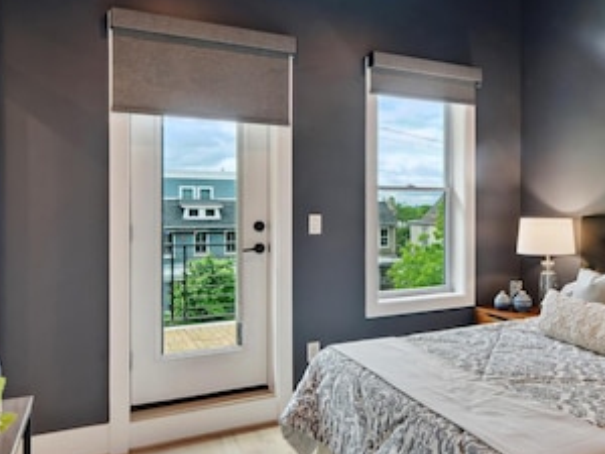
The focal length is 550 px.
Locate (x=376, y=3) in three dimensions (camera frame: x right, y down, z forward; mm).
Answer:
(498, -1466, 3565)

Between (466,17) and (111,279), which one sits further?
(466,17)

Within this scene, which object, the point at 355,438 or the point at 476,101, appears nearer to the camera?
the point at 355,438

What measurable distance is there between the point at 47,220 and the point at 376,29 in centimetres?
221

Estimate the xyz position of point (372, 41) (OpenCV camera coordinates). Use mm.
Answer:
(470, -1209, 3556)

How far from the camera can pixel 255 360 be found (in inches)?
139

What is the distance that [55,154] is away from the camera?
3032 millimetres

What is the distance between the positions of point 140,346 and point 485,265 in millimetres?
2350

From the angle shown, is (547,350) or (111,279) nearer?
(547,350)

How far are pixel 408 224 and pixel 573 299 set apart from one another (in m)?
1.42

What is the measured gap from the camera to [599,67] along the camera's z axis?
3327 mm

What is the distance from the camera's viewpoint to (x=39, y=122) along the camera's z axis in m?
3.00

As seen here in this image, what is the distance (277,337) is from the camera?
11.2 ft

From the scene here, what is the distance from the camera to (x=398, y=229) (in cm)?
378

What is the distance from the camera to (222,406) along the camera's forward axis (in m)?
3.32

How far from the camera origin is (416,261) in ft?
12.6

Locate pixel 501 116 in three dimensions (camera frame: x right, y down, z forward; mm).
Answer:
(1498, -833, 3948)

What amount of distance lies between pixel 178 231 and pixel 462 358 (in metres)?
1.81

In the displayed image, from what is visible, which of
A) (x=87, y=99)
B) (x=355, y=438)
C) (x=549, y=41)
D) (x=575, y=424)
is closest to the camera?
(x=575, y=424)

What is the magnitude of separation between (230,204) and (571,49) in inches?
99.0

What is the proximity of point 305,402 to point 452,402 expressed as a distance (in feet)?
3.01

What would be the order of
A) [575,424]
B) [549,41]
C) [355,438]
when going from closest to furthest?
[575,424], [355,438], [549,41]

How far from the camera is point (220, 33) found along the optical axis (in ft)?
10.4
